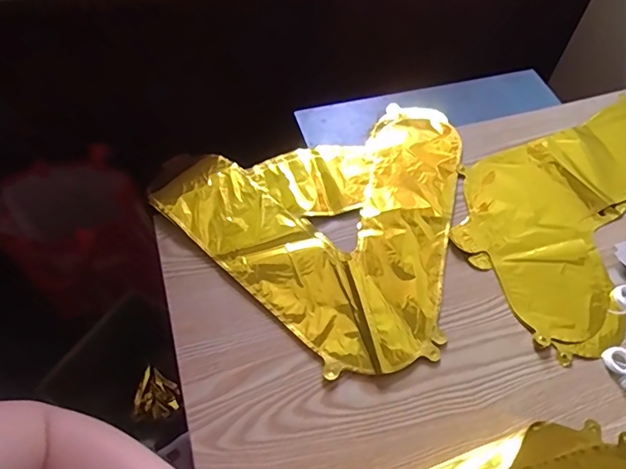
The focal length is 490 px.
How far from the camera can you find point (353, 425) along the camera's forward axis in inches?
17.96

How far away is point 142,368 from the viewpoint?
3.589ft

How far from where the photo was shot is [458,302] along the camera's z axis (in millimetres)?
529

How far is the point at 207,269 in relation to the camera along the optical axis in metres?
0.538

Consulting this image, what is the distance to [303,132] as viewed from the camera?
69.5 cm

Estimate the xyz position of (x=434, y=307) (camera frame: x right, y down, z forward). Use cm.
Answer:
(13.0, 7.8, 52.2)

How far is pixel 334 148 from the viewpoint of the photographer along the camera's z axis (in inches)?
24.99

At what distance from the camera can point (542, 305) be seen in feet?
1.747

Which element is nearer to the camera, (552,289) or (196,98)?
(552,289)

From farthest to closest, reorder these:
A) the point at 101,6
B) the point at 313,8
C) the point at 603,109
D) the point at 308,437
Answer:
1. the point at 313,8
2. the point at 101,6
3. the point at 603,109
4. the point at 308,437

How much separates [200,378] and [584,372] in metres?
0.384

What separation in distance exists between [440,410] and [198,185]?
370 mm

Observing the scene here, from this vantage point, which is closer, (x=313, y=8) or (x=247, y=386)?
(x=247, y=386)

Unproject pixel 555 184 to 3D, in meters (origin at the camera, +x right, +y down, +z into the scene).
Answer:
(0.314, -0.065, 0.628)

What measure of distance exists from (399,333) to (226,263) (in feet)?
0.653

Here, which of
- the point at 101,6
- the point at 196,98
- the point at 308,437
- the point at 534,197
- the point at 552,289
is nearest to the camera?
the point at 308,437

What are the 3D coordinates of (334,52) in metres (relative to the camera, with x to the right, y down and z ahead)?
(0.051, -0.430, 1.166)

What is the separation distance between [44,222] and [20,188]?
8.9 cm

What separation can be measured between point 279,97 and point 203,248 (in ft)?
2.491

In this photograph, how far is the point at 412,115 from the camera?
2.324 feet

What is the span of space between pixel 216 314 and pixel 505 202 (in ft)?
1.223

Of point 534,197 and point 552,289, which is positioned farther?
point 534,197

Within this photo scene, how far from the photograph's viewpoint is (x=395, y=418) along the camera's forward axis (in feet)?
1.513
